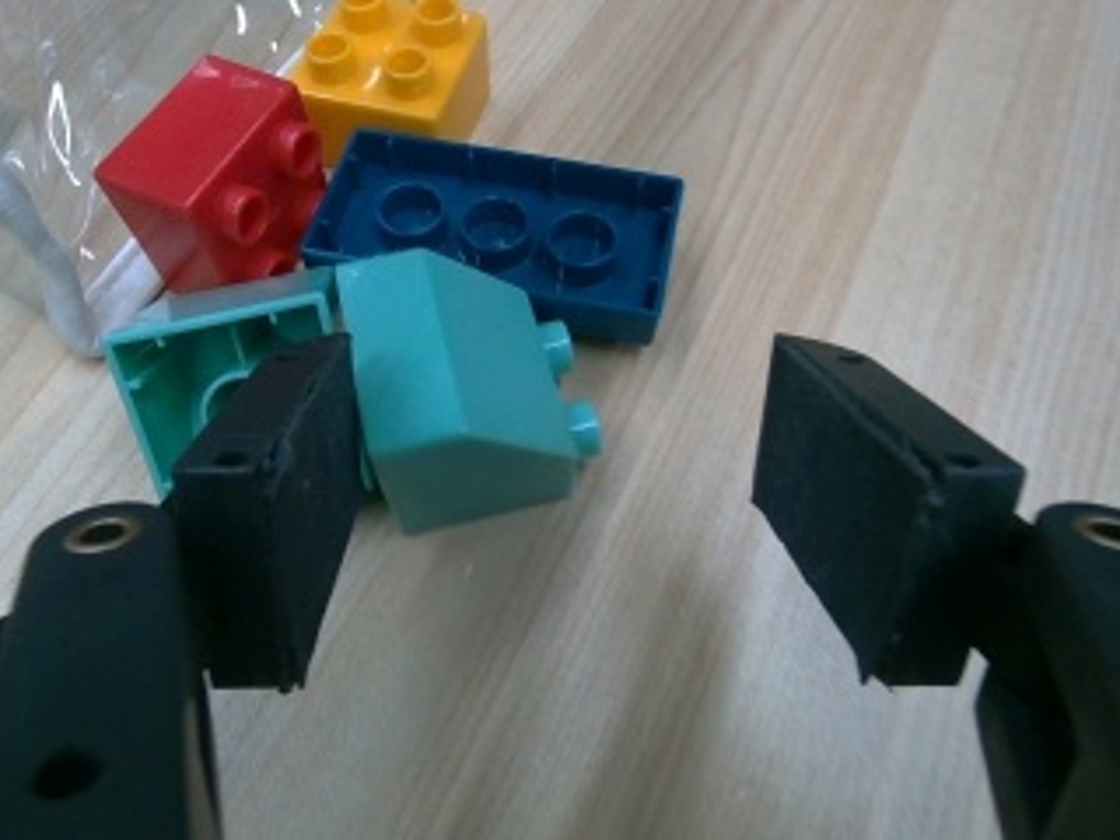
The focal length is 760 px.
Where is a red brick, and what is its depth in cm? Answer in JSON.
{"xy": [218, 173], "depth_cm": 12.1}
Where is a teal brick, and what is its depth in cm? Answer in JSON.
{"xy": [463, 397], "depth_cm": 10.3}
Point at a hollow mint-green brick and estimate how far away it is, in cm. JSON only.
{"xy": [194, 358], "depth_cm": 10.8}
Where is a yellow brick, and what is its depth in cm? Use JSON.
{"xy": [404, 61], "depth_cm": 14.8}
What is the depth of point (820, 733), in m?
0.110
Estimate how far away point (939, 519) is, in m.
0.072
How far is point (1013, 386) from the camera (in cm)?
13.6
